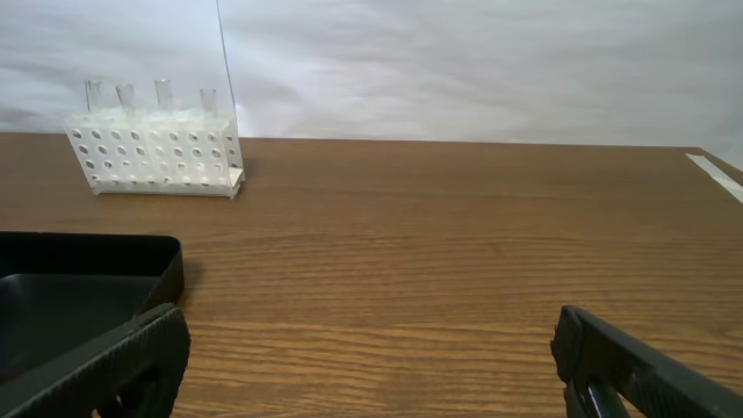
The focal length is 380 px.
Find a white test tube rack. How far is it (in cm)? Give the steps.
Location: (164, 150)
Edge pixels: (67, 135), (238, 140)
Apparent size = sqrt((238 - 67)**2 + (140 - 135)**2) = 171 px
Actual size ~ 19.0 cm
Depth = focal length * actual size / apparent size = 380 * 19.0 / 171 = 42.2 cm
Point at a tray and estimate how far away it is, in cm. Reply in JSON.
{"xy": [84, 280], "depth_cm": 33.5}
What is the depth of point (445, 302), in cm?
33.1
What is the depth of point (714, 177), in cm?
54.0
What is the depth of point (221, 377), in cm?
26.6
